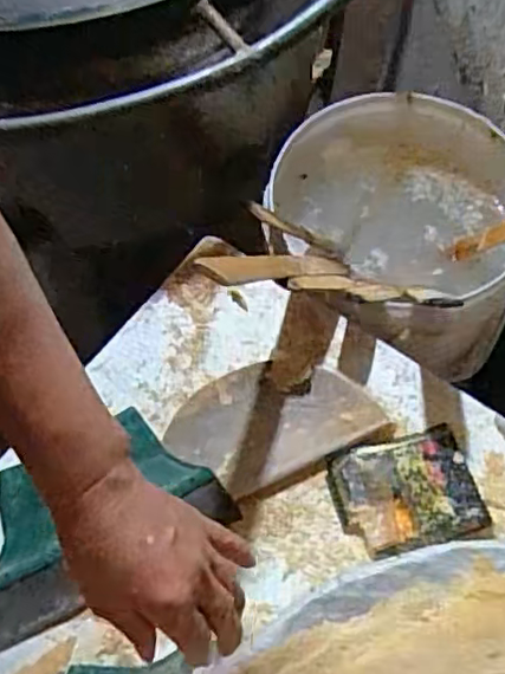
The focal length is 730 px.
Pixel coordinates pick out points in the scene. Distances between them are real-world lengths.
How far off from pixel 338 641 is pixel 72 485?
0.251 metres

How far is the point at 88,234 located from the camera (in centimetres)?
97.9

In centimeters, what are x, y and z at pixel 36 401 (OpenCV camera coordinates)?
(-11.3, 3.3, 39.2)

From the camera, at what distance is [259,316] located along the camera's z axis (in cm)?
67.8

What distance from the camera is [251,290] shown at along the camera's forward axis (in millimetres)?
686

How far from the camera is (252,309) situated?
68.1 centimetres

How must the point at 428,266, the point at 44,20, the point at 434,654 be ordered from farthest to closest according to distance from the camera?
1. the point at 428,266
2. the point at 44,20
3. the point at 434,654

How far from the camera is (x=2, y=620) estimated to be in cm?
57.3

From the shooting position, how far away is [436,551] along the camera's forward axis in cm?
57.1

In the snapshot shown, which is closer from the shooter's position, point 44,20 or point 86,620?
point 86,620

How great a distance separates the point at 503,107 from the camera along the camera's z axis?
3.101 ft

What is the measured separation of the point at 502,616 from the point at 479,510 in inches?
3.33

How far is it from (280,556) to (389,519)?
9.1 centimetres

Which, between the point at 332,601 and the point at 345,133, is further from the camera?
the point at 345,133

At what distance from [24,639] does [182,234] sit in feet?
1.826

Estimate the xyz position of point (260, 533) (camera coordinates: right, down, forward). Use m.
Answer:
(0.007, 0.157, 0.593)

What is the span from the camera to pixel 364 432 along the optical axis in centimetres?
61.7

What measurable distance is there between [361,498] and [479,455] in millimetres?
109

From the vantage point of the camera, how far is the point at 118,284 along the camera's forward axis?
1.021m

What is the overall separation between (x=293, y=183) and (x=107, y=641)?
1.688 feet

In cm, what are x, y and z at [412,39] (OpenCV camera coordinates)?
(29.0, -54.1, 128.0)

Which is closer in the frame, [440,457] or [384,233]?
[440,457]

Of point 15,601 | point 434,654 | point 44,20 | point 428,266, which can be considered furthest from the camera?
point 428,266
